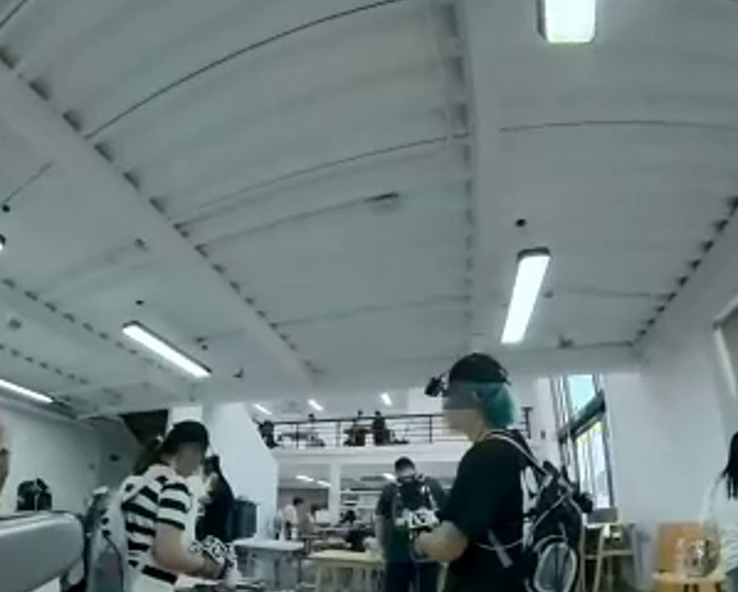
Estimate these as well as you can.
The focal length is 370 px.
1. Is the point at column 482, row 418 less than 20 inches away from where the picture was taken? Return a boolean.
False
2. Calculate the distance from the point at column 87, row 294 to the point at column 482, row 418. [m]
~3.343 metres
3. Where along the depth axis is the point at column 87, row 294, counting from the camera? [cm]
~282.2 centimetres
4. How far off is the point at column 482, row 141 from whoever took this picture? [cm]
~191.7 centimetres
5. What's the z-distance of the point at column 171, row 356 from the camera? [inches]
~128.4 inches
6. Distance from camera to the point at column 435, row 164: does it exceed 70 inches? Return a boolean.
True
